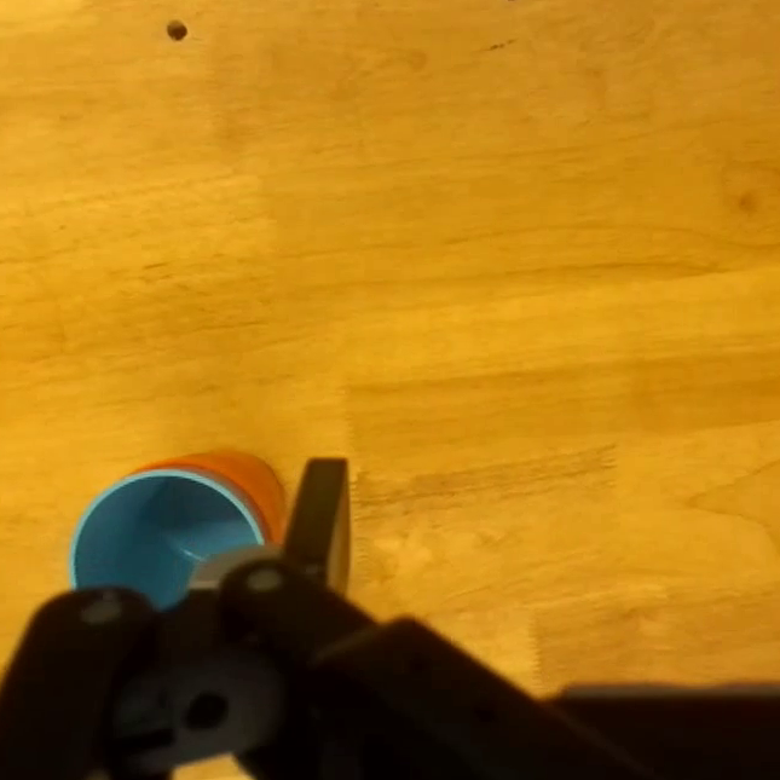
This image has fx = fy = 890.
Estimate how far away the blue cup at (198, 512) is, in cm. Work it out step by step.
Actual span ≈ 10.1 cm
Edge pixels: (71, 583), (272, 471)
Apparent span = √((272 - 71)² + (583 - 471)²) = 230 px
Depth = focal length · actual span / apparent span = 890 · 10.1 / 230 = 39.1 cm
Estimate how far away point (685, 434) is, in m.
0.443
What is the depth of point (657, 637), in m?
0.455
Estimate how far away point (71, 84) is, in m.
0.430
